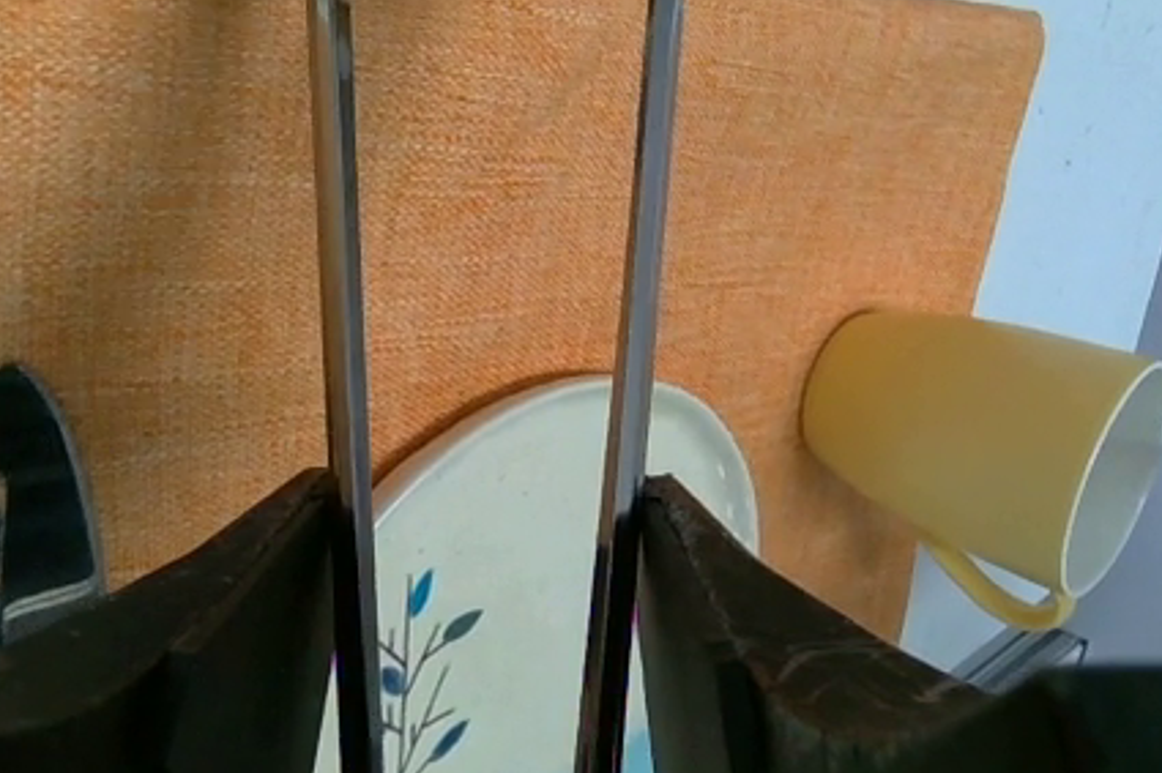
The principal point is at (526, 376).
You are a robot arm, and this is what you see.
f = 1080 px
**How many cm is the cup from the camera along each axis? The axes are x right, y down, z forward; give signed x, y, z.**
(15.0, 2.0, 32.9)

